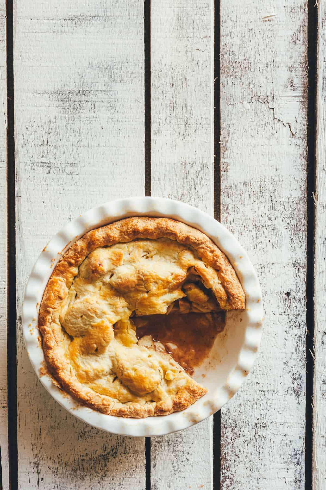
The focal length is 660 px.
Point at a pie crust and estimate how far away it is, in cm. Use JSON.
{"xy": [120, 295], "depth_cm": 74.7}
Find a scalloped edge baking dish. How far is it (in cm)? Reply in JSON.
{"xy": [212, 375], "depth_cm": 76.6}
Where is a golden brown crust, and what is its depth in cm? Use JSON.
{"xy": [69, 272], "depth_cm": 74.2}
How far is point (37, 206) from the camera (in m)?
0.833
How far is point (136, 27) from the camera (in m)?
0.833
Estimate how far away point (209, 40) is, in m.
0.835
